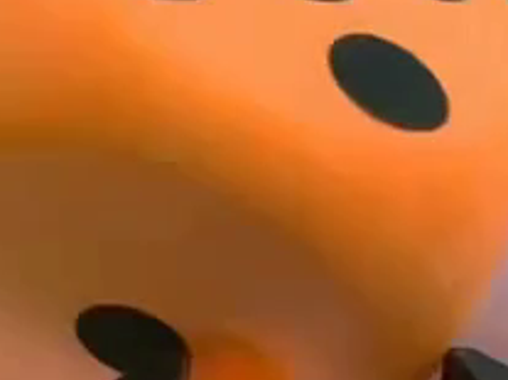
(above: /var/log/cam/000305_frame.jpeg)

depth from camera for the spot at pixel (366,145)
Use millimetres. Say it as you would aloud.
ninety-three millimetres
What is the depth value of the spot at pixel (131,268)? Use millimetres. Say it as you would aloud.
one hundred millimetres
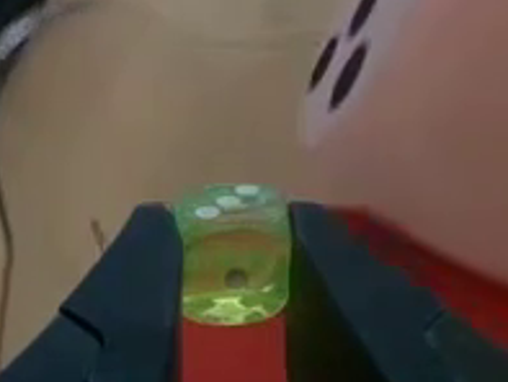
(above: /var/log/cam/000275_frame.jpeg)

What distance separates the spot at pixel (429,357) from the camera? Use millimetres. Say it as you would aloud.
seventy-two millimetres
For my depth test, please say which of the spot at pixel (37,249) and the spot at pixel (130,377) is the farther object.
the spot at pixel (37,249)
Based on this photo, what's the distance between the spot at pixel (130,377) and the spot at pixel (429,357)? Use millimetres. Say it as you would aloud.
twenty-four millimetres
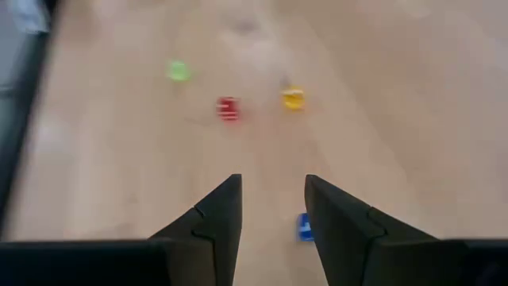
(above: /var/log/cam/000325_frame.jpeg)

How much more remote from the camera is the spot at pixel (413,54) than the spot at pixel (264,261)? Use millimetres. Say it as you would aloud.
sixty-nine millimetres
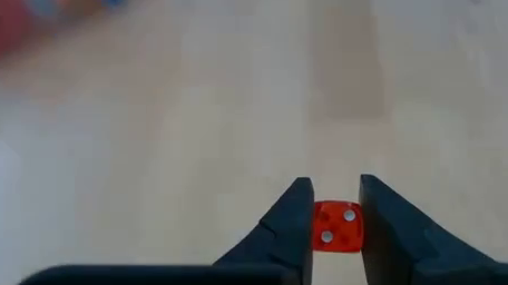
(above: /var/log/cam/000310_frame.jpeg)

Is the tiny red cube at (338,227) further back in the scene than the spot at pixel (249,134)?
no
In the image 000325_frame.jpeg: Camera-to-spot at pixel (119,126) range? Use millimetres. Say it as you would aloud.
two hundred twenty-three millimetres
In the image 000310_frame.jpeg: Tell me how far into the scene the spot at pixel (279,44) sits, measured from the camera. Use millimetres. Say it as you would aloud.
two hundred seventy-five millimetres
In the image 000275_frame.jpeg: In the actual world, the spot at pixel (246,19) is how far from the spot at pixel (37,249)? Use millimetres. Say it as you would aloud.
one hundred forty-six millimetres
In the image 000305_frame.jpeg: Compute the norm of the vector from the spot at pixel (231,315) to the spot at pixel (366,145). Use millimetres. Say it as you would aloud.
twenty-seven millimetres
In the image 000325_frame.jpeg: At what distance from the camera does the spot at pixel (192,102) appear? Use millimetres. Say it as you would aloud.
two hundred twenty-eight millimetres
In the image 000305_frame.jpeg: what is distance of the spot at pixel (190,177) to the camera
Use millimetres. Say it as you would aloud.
ninety millimetres
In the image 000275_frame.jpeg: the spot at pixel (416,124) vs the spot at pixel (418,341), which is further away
the spot at pixel (416,124)
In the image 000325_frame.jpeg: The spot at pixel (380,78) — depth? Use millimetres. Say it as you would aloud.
two hundred nineteen millimetres
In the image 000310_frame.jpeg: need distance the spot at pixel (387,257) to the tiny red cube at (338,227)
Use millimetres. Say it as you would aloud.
twenty-two millimetres
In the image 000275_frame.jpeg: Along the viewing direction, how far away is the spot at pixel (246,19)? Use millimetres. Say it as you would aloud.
three hundred seventy-nine millimetres
